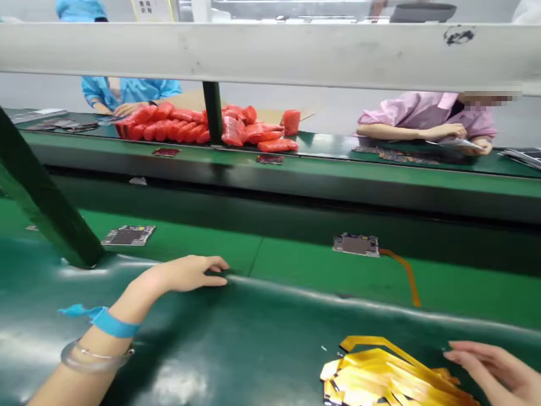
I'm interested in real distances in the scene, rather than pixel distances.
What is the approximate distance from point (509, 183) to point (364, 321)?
0.730 m

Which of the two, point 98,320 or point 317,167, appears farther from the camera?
point 317,167

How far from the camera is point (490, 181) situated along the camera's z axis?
78.2 centimetres

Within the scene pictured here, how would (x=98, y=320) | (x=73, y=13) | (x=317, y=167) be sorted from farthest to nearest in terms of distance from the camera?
(x=73, y=13), (x=317, y=167), (x=98, y=320)

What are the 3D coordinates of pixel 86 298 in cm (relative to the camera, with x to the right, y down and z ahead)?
(-31.4, 21.5, 44.5)

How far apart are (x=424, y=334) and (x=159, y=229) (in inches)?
21.02

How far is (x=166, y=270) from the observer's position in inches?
13.46

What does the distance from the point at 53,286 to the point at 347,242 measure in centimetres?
56.0

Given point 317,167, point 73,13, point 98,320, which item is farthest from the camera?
point 73,13

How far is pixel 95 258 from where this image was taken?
0.474m

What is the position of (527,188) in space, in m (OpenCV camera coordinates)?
(0.718, -0.058, 0.761)

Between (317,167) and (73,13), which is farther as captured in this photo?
(73,13)

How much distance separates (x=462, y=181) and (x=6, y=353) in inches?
41.82

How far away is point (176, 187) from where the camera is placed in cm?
72.9

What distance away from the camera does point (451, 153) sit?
103.0cm

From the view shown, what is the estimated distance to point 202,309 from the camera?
419 mm

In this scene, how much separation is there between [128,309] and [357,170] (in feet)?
2.390

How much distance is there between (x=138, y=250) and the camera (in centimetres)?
52.8

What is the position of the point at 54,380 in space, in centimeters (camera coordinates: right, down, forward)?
(-22.1, 23.9, 27.0)

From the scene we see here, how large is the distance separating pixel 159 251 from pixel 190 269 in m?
0.202

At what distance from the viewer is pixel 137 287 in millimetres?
324

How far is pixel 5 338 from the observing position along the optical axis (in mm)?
380
